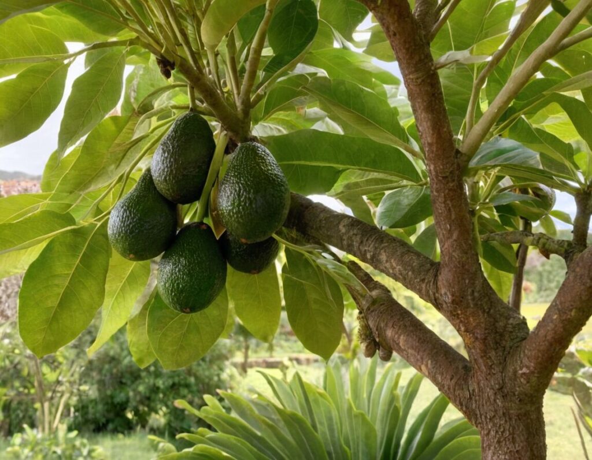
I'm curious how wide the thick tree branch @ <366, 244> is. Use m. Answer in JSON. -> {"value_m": 0.04}
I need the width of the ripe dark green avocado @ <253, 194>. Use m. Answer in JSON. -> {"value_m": 0.08}
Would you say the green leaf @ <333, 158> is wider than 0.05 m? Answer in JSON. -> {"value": true}
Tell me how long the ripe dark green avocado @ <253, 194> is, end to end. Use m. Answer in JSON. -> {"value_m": 0.12}
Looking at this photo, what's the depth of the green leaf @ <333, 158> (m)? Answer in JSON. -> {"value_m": 1.08}
